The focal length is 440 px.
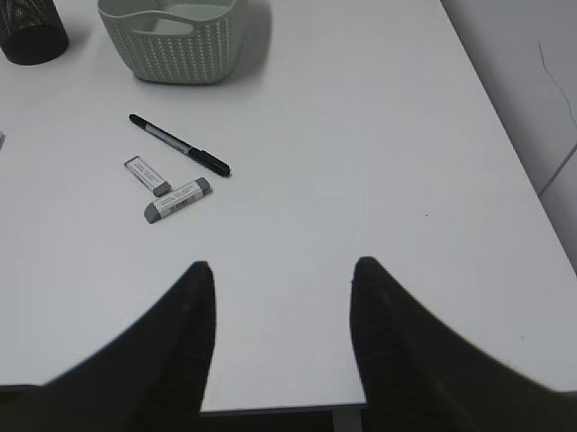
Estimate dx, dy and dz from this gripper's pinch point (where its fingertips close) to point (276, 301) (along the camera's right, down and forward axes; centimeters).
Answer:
(-1.0, 5.8, 23.9)

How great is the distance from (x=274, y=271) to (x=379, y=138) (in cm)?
19.4

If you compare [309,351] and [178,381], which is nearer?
[178,381]

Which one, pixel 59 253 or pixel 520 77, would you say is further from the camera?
pixel 520 77

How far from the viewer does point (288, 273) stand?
1.235ft

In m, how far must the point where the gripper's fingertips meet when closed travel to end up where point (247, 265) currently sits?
0.263

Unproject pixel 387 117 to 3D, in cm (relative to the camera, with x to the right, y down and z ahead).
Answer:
(10.8, -9.2, 49.4)

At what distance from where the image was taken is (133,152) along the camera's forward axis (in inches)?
18.08

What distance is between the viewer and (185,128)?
48.2 cm

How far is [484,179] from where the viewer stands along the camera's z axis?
1.447 feet

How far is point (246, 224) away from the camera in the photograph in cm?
40.6

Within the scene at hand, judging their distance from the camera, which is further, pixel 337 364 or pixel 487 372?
pixel 337 364

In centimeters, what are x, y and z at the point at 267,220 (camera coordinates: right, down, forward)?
(-2.1, 1.9, 40.9)

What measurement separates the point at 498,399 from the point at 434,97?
496 mm

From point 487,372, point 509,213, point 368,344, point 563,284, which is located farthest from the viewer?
point 509,213

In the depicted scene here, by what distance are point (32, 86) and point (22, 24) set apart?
2.77 inches

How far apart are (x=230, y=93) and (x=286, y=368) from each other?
321mm

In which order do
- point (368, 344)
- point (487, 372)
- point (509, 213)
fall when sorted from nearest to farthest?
1. point (487, 372)
2. point (368, 344)
3. point (509, 213)

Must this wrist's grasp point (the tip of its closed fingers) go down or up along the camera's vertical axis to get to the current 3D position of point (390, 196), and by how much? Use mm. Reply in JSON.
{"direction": "up", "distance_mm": 28}

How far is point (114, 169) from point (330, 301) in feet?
0.825

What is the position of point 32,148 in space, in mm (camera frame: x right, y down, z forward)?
(-266, -52, 461)

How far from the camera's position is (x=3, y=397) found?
0.321m

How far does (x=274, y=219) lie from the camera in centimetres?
41.0

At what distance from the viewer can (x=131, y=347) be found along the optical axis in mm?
78

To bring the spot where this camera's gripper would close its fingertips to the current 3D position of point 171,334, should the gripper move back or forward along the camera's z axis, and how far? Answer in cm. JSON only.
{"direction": "back", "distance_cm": 3.8}

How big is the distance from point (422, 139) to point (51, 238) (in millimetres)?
374

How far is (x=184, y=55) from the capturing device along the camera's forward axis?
1.579 ft
